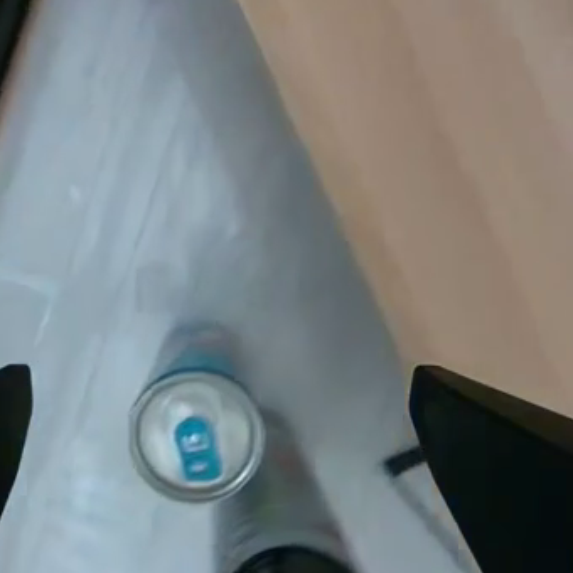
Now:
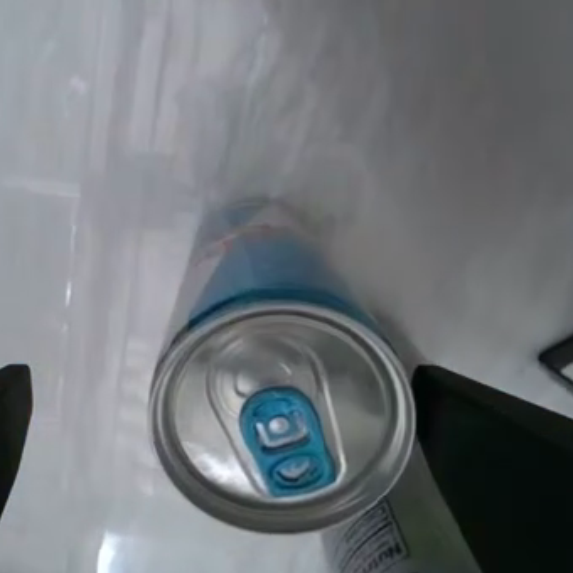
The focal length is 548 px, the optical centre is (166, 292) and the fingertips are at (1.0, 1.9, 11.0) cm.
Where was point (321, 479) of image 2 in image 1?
[211, 475]
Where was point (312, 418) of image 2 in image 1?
[210, 439]
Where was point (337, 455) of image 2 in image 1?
[221, 463]
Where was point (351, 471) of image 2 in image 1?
[227, 473]
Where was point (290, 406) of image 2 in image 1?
[200, 430]
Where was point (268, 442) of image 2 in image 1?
[187, 448]
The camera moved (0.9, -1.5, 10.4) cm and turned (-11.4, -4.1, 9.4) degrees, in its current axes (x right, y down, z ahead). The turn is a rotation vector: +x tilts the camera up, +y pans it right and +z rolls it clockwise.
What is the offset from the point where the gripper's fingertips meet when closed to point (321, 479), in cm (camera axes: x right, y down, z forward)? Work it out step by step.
In image 1: (211, 475)
Lens distortion: small
Without the rotation = (211, 475) rotated by (11.4, 4.1, -9.4) degrees = (268, 349)
Shift in y = 349 - 479 = -130 px
Pixels from centre = 349 - 292 = 57 px
Depth = (focal length × move down - pixels from centre × move ahead) / shift = (548 × (-1.5) - 57 × 10.4) / (-130) = (-822 - 592.8) / (-130) = -1414.8 / (-130) = 10.9 cm
Right of the camera = (x - centre x) × depth / focal length = (321 - 166) × 10.9 / 548 = 3.1 cm
Down from the camera = (y - centre y) × depth / focal length = (479 - 292) × 10.9 / 548 = 3.7 cm
From the fingertips = (right, down, depth) - fingertips = (3.1, 3.7, 10.9) - (1.0, 1.9, 11.0) = (2.1, 1.8, -0.1) cm
If I closed now, would that point be between the fingertips? maybe
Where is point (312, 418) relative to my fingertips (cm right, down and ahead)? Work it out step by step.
In image 1: (210, 439)
Lens distortion: small
Without the rotation = (210, 439) rotated by (11.4, 4.1, -9.4) degrees = (262, 316)
Shift in y = 316 - 418 = -102 px
Pixels from centre = 316 - 292 = 24 px
Depth = (focal length × move down - pixels from centre × move ahead) / shift = (548 × (-1.5) - 24 × 10.4) / (-102) = (-822 - 249.6) / (-102) = -1071.6 / (-102) = 10.5 cm
Right of the camera = (x - centre x) × depth / focal length = (312 - 166) × 10.5 / 548 = 2.8 cm
Down from the camera = (y - centre y) × depth / focal length = (418 - 292) × 10.5 / 548 = 2.4 cm
From the fingertips = (right, down, depth) - fingertips = (2.8, 2.4, 10.5) - (1.0, 1.9, 11.0) = (1.8, 0.5, -0.5) cm
If I closed now, would that point be between the fingertips? yes
